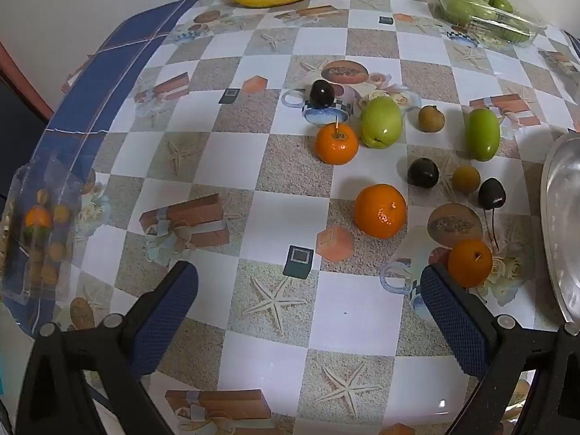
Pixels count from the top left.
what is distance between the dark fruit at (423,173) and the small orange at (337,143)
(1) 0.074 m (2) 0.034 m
(1) 0.074 m
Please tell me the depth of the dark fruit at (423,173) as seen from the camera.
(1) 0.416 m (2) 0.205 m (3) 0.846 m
(2) 0.205 m
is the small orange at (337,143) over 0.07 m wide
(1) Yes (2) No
(2) No
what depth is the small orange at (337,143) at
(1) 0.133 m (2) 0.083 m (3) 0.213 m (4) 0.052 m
(3) 0.213 m
